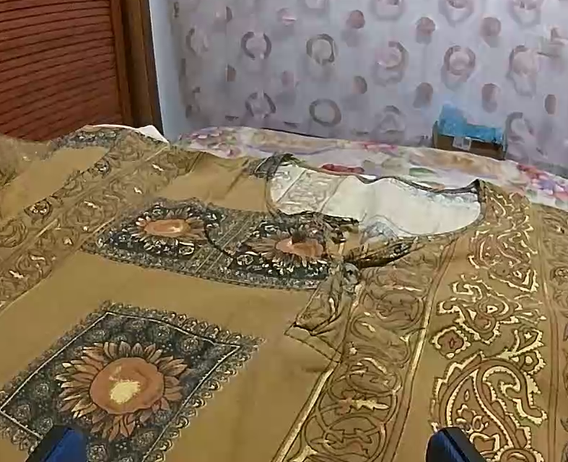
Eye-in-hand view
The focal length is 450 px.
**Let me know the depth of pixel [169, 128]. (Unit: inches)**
Approximately 92 in

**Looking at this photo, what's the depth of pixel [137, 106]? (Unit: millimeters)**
Approximately 1373 mm

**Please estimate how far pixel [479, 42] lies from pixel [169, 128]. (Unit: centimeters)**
Approximately 162 cm

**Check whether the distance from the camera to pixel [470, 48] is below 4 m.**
Yes

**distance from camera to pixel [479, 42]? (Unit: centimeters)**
Approximately 175 cm

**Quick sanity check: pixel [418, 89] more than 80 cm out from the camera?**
Yes

